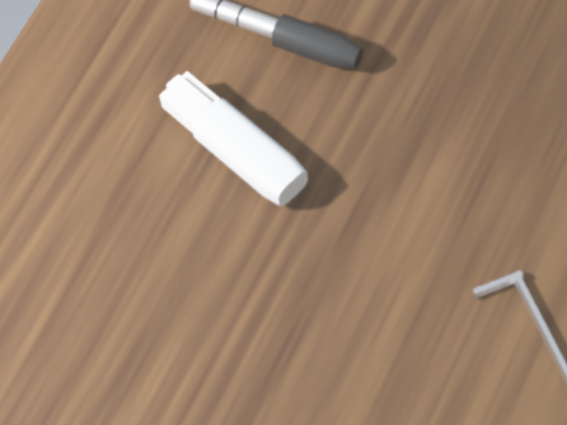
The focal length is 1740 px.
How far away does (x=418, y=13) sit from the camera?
0.545 meters

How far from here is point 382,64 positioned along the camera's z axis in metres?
0.537

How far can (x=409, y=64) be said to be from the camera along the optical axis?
1.758ft

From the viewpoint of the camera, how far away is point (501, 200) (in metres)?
0.512

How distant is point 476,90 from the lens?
530 mm

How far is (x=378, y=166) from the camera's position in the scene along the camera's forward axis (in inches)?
20.46

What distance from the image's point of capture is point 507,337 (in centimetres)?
49.1
